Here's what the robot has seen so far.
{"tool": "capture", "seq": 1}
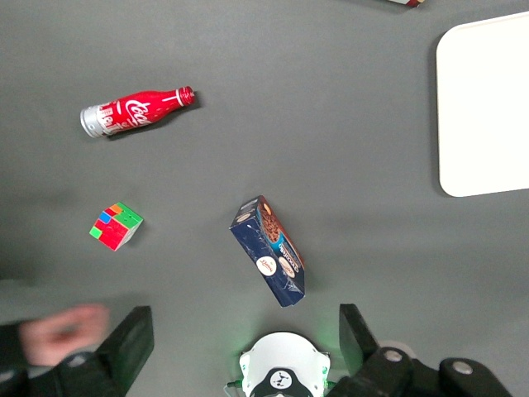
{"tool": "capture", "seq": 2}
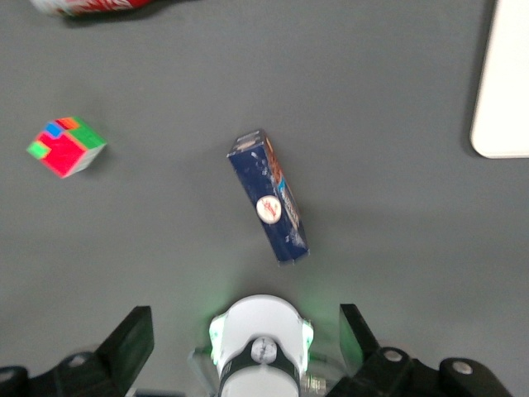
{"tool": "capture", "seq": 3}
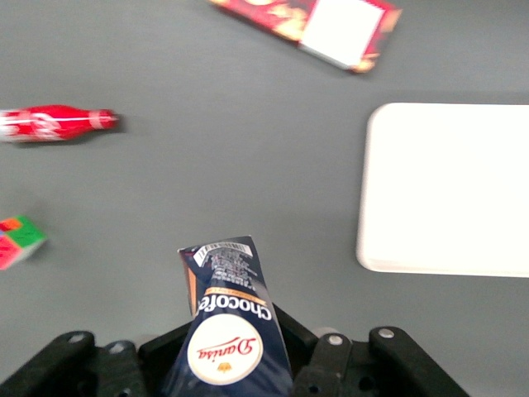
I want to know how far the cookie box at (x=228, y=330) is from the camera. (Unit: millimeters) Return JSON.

{"estimate_mm": 92}

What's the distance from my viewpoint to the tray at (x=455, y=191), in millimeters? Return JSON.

{"estimate_mm": 415}

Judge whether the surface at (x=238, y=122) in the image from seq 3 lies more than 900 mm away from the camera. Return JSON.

{"estimate": false}

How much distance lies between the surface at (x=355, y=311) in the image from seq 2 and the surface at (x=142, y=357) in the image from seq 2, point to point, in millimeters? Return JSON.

{"estimate_mm": 94}

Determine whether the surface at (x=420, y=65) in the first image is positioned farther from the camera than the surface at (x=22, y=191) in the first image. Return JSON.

{"estimate": false}

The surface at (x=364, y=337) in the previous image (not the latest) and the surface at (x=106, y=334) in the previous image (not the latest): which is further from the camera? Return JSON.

{"estimate": "surface at (x=106, y=334) in the previous image (not the latest)"}

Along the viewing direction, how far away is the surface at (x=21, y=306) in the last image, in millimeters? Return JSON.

{"estimate_mm": 508}

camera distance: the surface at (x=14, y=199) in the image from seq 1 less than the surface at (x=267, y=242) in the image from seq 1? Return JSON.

{"estimate": false}

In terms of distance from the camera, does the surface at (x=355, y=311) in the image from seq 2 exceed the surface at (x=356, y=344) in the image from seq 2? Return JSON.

{"estimate": true}

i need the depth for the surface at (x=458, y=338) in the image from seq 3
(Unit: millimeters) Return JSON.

{"estimate_mm": 488}

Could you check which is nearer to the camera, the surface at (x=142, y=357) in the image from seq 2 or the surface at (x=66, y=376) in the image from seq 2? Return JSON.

{"estimate": "surface at (x=66, y=376) in the image from seq 2"}

